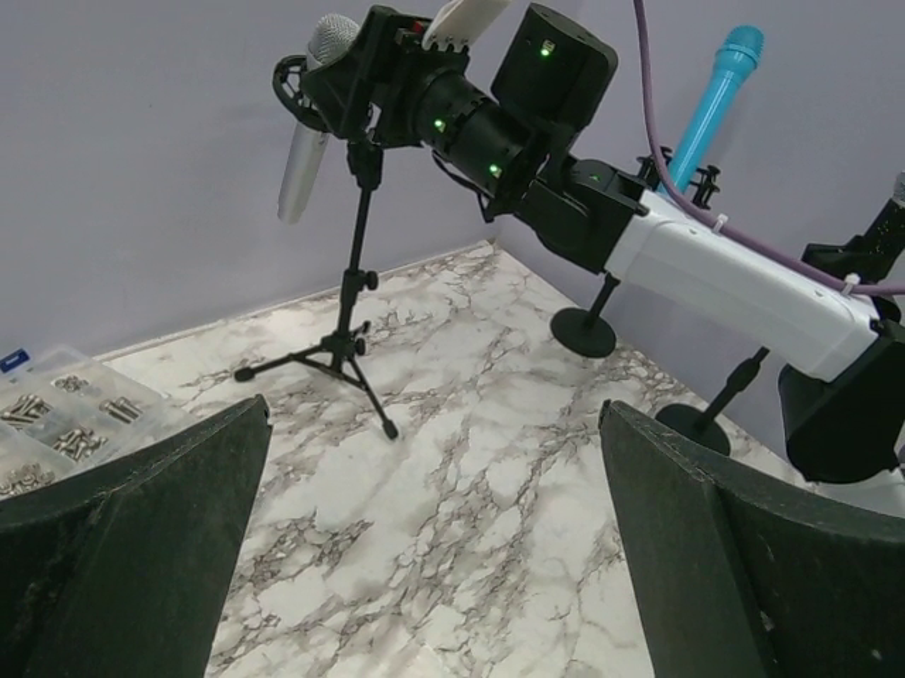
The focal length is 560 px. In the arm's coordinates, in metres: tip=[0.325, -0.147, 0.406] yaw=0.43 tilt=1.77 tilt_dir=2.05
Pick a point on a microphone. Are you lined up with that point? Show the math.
Microphone: at (334, 34)
Spot straight below the gripper: below the picture
Gap right in the picture ≈ -0.099 m
Gap up in the picture ≈ 0.417 m
Picture right, in the arm's axes = (cos(yaw), sin(yaw)) = (cos(0.43), sin(0.43)) = (0.909, 0.417)
Picture up, in the arm's axes = (-sin(yaw), cos(yaw)) = (-0.417, 0.909)
Move = gap right · picture right + gap up · picture up = -0.099 · (0.909, 0.417) + 0.417 · (-0.417, 0.909) = (-0.264, 0.338) m
Goal = tip + move = (0.325, -0.147) + (-0.264, 0.338) = (0.061, 0.191) m
Distance to move = √((-0.264)² + 0.338²) = 0.429 m
Lined up (within 0.02 m)? 0.429 ≥ 0.02, so no
